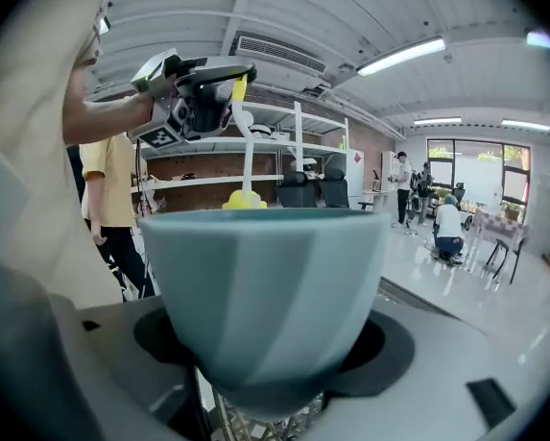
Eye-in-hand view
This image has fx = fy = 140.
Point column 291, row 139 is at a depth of 228.4 centimetres.
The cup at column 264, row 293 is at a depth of 6.8 centimetres.
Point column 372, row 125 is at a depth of 304.4 centimetres.
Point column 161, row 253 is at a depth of 6.7 centimetres.
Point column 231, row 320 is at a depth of 6.8 centimetres.
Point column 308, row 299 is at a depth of 7.0 centimetres.
